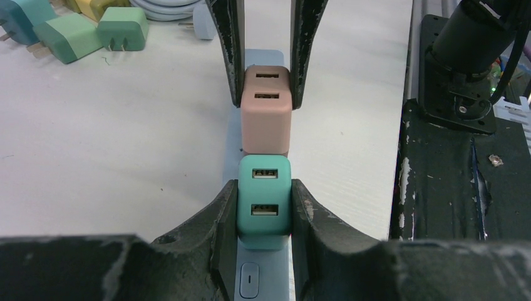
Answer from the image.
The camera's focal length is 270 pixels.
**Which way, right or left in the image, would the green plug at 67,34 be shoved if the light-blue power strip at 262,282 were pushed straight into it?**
left

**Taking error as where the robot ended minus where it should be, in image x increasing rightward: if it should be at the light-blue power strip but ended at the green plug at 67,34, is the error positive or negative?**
negative

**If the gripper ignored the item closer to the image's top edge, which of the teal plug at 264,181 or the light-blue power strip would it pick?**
the light-blue power strip

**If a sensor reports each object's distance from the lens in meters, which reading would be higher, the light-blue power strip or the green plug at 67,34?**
the green plug

